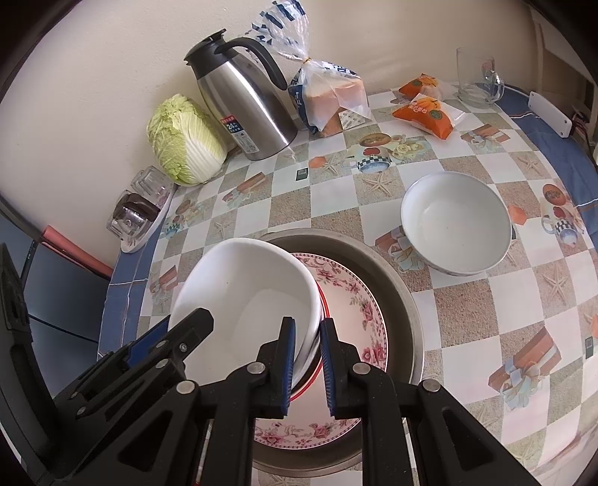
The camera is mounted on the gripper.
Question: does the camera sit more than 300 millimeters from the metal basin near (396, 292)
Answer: no

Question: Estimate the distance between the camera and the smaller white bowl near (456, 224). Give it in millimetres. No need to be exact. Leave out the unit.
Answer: 203

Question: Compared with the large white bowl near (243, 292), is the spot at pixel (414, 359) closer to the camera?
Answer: yes

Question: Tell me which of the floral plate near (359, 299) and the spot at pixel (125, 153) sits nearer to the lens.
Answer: floral plate near (359, 299)

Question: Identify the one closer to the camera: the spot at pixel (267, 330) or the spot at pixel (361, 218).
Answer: spot at pixel (267, 330)

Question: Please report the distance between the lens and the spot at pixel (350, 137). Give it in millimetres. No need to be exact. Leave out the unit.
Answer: 349

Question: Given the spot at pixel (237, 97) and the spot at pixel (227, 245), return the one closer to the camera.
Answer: spot at pixel (227, 245)

